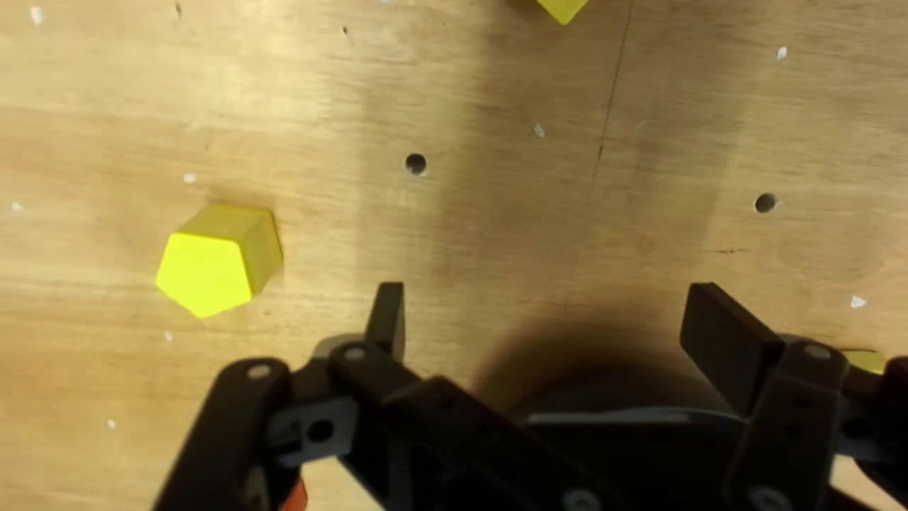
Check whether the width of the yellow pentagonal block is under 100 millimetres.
yes

